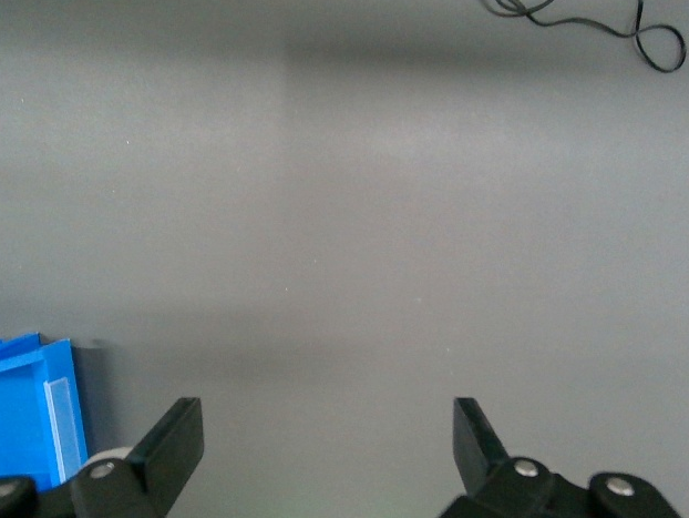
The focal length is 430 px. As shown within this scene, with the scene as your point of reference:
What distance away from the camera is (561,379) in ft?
2.063

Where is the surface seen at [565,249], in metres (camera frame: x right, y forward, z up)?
(0.309, 0.595, 0.014)

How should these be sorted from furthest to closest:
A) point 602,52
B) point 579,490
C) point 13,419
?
1. point 13,419
2. point 602,52
3. point 579,490

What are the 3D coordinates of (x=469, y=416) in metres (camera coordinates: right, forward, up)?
(0.039, 0.132, -0.049)

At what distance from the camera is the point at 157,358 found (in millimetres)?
634

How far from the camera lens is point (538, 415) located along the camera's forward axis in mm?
639

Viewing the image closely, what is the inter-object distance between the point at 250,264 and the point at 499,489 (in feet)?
1.767

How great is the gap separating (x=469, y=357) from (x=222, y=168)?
44.1 centimetres

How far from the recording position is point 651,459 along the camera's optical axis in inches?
25.61

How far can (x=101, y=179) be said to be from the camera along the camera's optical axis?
1.926ft

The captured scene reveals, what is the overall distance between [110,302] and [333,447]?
15.60 inches

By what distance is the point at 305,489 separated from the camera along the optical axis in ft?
2.186

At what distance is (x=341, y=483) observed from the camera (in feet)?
2.175

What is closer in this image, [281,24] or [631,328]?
[281,24]

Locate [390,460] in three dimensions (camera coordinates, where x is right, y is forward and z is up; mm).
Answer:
(71, 654, -311)

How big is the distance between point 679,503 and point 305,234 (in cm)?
71.6

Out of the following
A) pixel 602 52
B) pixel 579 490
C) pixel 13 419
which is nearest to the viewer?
pixel 579 490

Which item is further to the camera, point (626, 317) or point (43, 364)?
point (626, 317)

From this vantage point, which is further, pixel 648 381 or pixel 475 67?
pixel 648 381

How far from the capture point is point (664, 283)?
1.971 ft

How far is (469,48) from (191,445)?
56.7 cm

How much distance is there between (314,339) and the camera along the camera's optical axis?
2.052ft

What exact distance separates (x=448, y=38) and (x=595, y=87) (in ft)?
0.669
